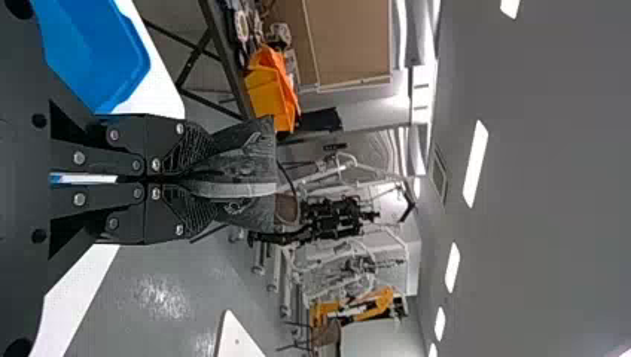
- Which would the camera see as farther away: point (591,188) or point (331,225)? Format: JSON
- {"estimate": "point (331,225)"}
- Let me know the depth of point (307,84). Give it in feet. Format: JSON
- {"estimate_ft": 12.3}
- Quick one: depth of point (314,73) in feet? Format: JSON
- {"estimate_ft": 12.0}
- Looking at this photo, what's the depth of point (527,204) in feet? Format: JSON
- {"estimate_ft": 9.8}
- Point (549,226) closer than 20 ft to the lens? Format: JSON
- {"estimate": true}
